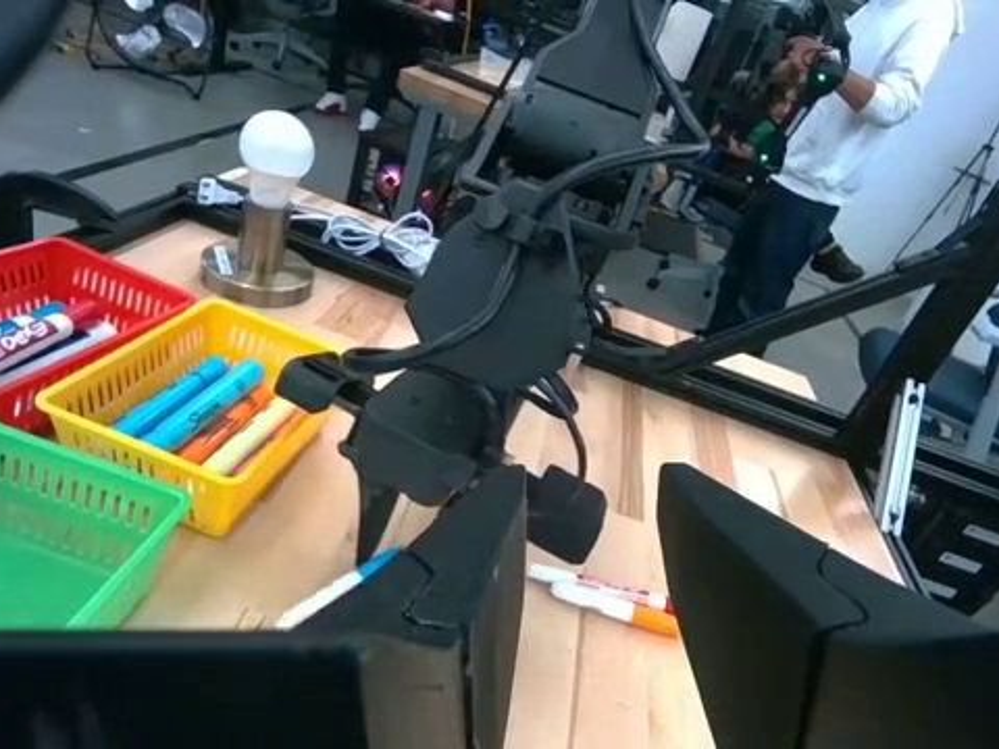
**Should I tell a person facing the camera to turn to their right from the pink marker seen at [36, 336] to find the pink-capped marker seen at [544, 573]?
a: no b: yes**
a

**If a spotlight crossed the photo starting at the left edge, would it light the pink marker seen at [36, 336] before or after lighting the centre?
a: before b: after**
a

